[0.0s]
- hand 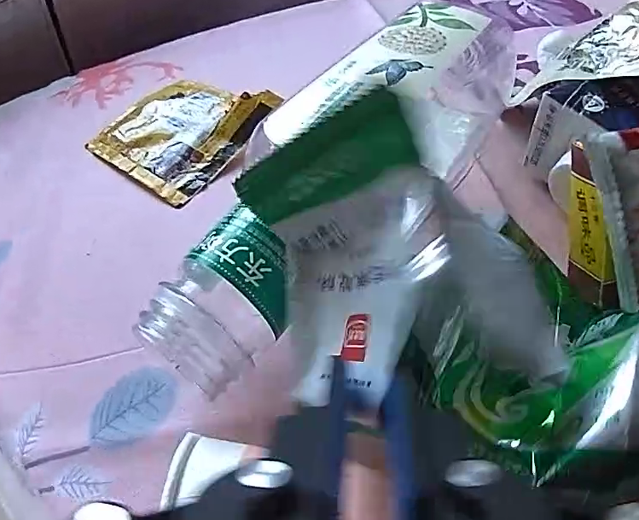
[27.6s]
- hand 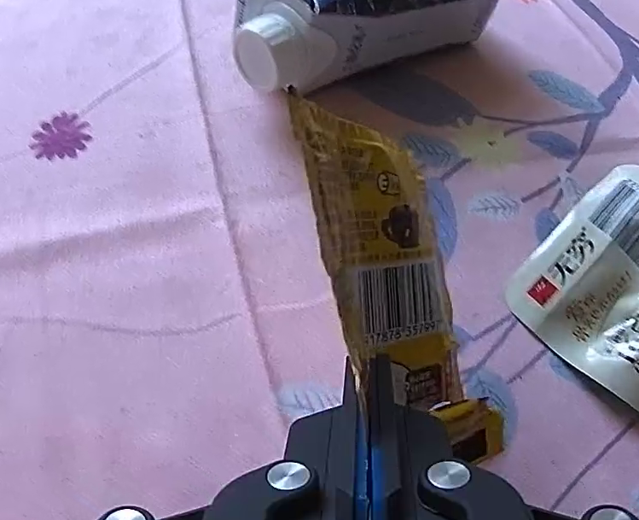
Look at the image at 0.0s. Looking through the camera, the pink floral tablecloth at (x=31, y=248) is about 24 centimeters away.
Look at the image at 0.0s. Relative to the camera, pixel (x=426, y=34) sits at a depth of 20 centimeters.
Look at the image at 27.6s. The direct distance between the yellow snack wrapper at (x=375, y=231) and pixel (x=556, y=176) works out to 13 centimeters.
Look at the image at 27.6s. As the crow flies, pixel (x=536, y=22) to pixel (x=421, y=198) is 23 centimeters.
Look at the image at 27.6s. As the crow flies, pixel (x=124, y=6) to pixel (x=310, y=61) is 12 centimeters.
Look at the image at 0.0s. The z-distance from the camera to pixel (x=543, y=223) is 21 centimeters.
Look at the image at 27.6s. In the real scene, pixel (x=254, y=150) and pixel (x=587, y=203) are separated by 13 centimeters, point to point.
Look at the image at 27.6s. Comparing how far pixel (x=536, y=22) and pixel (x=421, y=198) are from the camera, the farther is pixel (x=536, y=22).
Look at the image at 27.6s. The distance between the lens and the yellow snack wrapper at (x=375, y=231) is 12 centimeters.
